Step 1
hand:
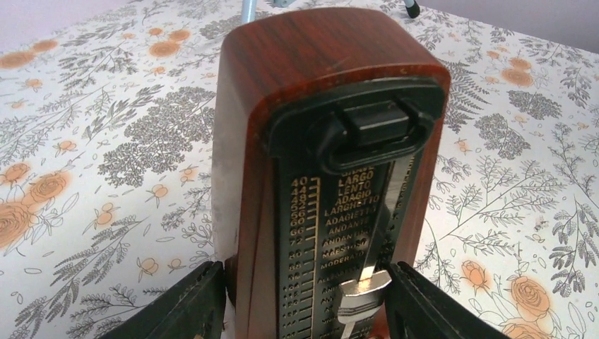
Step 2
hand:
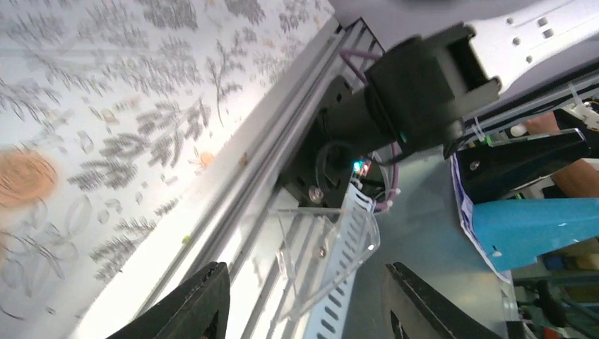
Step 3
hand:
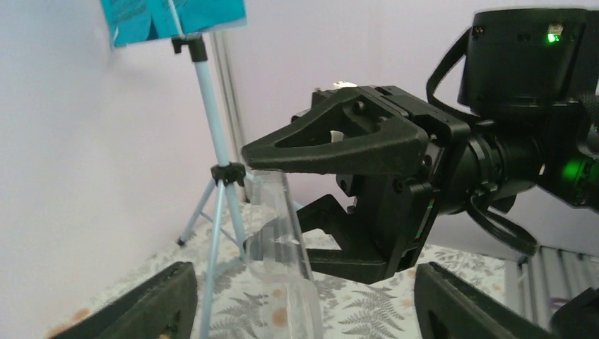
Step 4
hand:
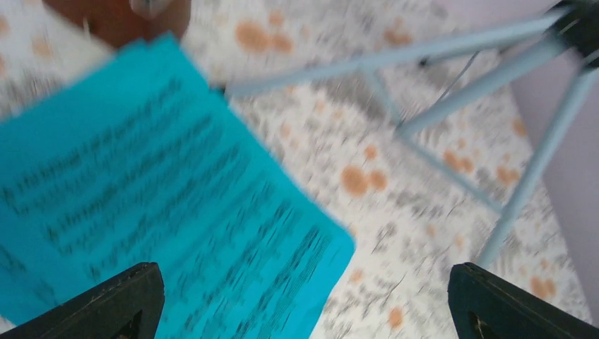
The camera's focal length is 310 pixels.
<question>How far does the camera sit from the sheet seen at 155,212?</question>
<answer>25.9 cm</answer>
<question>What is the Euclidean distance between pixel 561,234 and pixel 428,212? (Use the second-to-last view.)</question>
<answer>60.7 cm</answer>
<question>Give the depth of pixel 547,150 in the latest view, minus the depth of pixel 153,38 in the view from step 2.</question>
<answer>4.4 cm</answer>
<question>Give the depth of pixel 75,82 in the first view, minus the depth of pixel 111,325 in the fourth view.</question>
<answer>29.1 cm</answer>
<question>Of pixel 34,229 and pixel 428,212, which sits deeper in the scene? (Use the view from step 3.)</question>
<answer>pixel 34,229</answer>
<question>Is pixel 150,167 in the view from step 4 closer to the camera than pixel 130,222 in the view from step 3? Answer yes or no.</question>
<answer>yes</answer>
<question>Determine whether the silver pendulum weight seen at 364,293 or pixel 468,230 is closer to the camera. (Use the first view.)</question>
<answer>the silver pendulum weight seen at 364,293</answer>
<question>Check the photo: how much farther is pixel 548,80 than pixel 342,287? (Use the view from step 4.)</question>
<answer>36.1 cm</answer>
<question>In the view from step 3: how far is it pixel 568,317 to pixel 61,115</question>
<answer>77.6 cm</answer>
